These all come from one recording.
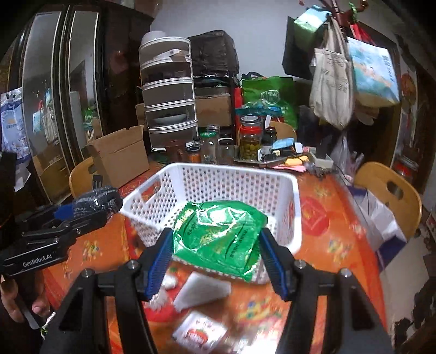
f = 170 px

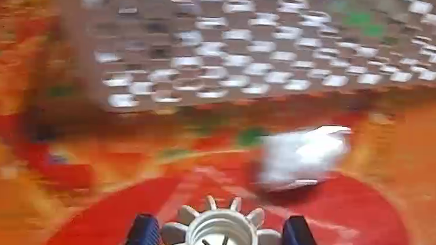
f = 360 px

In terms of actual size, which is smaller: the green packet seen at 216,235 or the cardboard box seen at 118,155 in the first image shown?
the green packet
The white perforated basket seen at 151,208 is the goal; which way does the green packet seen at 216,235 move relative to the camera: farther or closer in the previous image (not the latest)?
farther
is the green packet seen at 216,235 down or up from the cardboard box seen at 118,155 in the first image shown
down
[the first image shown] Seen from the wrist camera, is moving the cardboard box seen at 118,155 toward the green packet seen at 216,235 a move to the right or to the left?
right
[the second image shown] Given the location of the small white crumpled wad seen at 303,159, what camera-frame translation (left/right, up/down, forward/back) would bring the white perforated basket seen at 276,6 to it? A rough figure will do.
11 millimeters right, 66 millimeters down, 5 millimeters forward
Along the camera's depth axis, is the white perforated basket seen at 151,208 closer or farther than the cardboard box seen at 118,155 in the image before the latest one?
closer
